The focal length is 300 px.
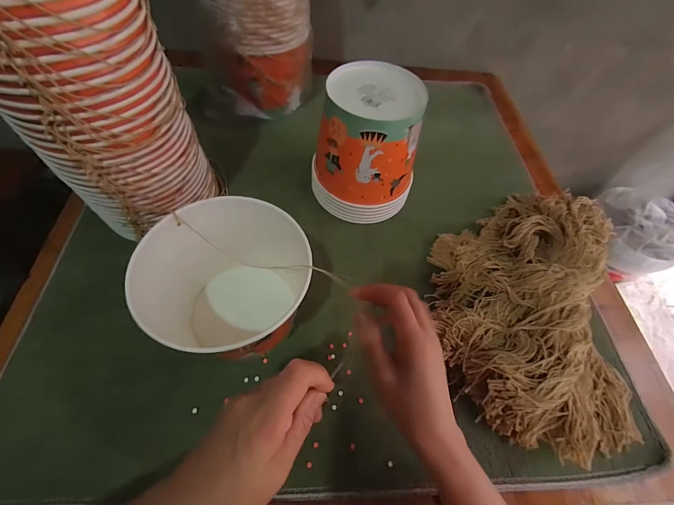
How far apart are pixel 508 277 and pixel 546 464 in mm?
213

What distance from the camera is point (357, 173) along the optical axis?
1.362ft

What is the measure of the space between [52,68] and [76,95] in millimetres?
24

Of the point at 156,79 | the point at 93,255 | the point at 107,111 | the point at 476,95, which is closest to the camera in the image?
the point at 107,111

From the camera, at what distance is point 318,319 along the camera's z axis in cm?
41.2

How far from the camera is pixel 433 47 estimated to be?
28.28 inches

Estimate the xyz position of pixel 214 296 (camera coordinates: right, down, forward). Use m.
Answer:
(-0.159, 0.056, 0.394)

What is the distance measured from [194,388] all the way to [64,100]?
1.009 feet

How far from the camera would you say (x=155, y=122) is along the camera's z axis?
0.333m

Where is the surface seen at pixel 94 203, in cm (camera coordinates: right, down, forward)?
(-31.7, -6.4, 39.9)

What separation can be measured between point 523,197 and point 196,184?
1.729 feet

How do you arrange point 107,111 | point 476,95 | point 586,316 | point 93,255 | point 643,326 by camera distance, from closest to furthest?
point 107,111 → point 586,316 → point 93,255 → point 476,95 → point 643,326

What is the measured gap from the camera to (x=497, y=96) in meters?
0.702

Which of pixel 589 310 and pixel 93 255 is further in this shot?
pixel 93 255

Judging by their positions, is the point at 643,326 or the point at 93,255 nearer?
the point at 93,255

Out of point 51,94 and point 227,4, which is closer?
point 51,94

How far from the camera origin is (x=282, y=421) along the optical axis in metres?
0.200

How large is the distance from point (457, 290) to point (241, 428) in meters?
0.327

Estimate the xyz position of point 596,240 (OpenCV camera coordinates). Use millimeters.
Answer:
(330, -15, 387)

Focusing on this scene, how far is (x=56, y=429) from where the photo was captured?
0.318 meters

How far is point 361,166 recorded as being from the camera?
40.6cm

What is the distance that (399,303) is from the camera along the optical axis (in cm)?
25.7

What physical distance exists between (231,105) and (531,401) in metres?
0.645
